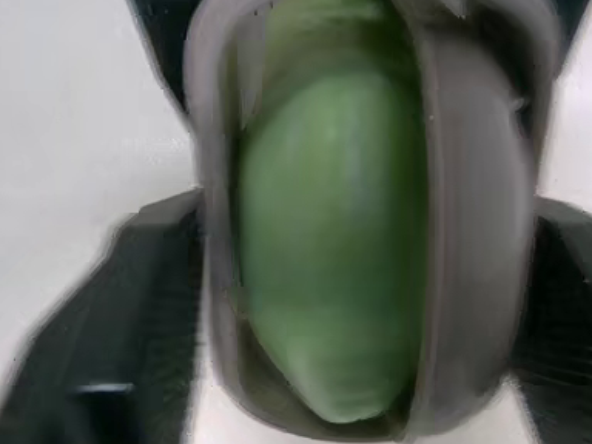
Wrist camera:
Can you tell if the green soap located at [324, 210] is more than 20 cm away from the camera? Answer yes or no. no
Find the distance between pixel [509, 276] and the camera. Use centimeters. 6.7 cm
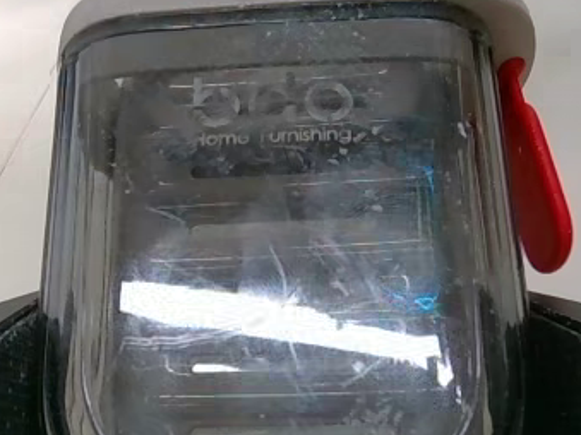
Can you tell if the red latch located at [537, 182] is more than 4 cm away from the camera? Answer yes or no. yes
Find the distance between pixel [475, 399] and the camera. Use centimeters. 8.2 cm
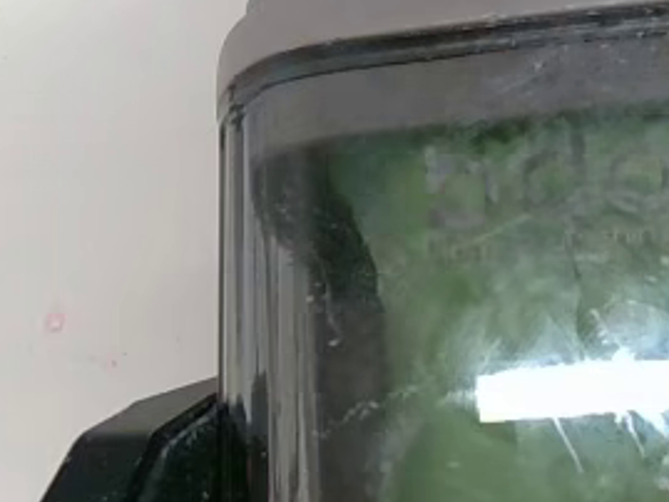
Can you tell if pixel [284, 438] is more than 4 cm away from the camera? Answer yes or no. yes
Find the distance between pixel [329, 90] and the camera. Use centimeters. 8.8 cm
